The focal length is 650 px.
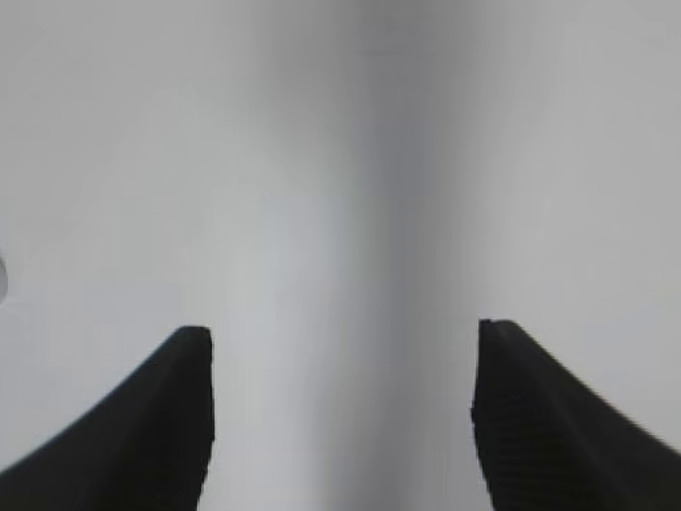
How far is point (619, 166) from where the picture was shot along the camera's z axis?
0.298 metres

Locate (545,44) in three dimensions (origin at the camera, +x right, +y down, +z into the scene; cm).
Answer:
(8.9, -9.2, 28.2)

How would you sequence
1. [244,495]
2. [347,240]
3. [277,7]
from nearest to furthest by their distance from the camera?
[277,7]
[347,240]
[244,495]

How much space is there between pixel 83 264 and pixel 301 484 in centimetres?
15.3

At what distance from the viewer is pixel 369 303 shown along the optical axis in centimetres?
31.2

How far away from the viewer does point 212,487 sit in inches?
13.22

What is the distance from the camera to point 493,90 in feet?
0.941

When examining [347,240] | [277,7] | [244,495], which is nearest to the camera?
[277,7]

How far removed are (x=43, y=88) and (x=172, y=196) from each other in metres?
0.069

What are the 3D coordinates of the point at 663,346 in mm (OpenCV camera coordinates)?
(159, 45, 323)

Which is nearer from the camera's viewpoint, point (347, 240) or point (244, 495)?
point (347, 240)

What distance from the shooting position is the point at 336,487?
338 mm

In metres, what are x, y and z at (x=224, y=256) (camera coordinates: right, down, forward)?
(-0.054, 0.001, 0.304)

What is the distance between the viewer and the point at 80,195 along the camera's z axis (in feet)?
0.964

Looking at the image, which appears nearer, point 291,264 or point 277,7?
point 277,7

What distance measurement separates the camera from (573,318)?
318mm

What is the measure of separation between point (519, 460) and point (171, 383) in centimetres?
5.2

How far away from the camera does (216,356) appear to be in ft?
1.041

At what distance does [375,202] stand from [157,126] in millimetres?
102

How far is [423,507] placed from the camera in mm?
343

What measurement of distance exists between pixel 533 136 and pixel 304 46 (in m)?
0.110

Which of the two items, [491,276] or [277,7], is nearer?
[277,7]

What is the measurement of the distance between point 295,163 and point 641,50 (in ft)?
0.526
